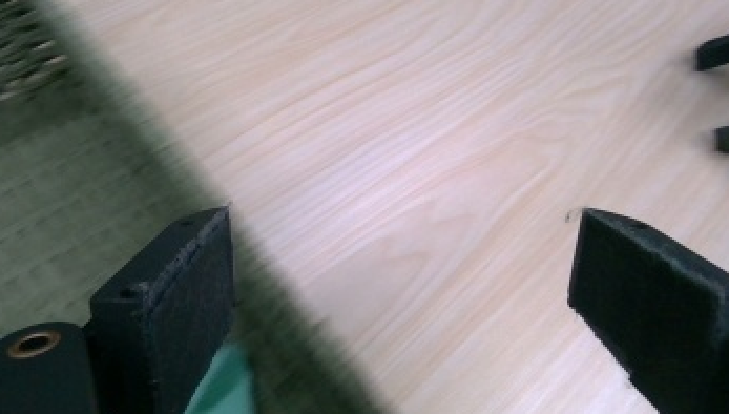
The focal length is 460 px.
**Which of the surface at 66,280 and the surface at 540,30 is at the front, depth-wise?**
the surface at 66,280

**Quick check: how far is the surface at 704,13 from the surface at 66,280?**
54.3 cm

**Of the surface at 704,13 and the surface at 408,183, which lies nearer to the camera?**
the surface at 408,183

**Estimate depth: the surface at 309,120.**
29.8 cm

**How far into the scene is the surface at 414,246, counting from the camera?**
26.4 cm

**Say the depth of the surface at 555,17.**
38.6 cm

